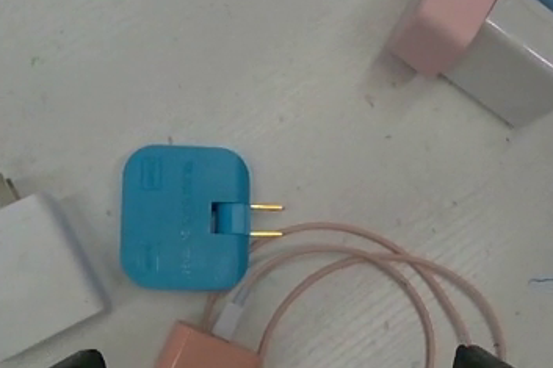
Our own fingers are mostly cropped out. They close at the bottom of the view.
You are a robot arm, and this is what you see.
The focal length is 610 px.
**Question:** How far must the jaws travel forward to reach the level of the pink socket strip at x=434, y=36?
**Answer:** 165 mm

**Question:** If you want to line up with the pink socket strip at x=434, y=36, is it a left or a right move?
**Answer:** Right

